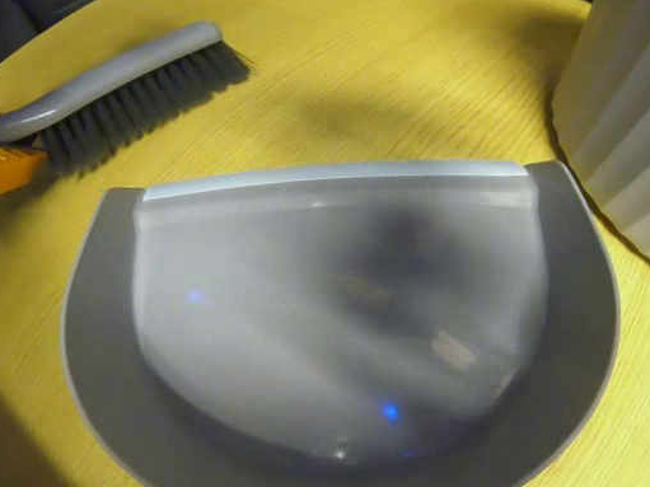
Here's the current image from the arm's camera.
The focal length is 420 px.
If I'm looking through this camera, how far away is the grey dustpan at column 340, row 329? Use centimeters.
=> approx. 15.5 centimeters
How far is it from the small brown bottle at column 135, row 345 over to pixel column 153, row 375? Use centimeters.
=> not in view
